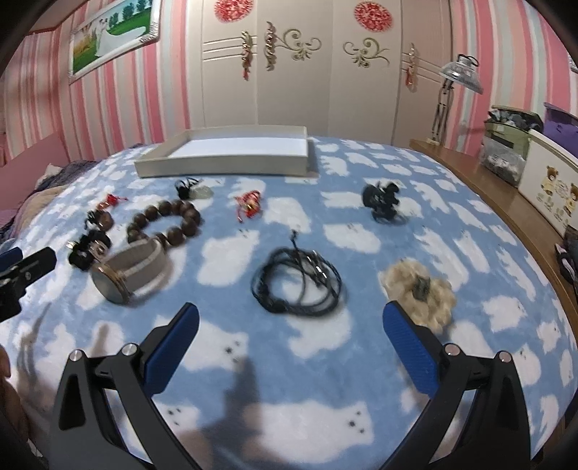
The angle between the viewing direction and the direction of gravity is 51°.
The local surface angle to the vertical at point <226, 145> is 89°.
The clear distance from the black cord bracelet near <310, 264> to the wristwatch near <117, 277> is 8 cm.
